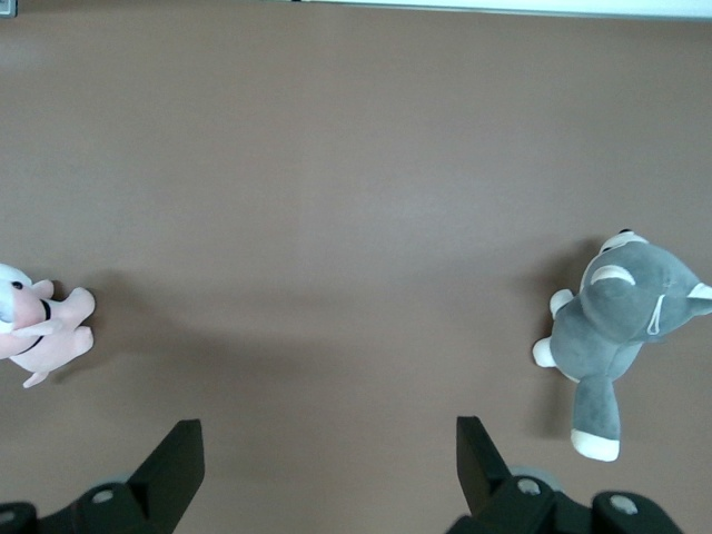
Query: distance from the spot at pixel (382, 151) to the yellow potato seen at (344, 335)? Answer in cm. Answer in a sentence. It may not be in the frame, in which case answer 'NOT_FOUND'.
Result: NOT_FOUND
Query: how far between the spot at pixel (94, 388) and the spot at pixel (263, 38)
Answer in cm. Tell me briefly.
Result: Roughly 55.6 centimeters in a straight line.
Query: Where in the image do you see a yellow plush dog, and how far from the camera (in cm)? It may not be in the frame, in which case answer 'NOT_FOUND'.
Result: NOT_FOUND
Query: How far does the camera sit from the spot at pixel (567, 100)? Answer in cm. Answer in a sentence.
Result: It's roughly 59.5 centimeters from the lens.
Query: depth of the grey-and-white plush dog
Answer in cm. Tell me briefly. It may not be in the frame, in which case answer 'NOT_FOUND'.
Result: About 47.1 centimeters.
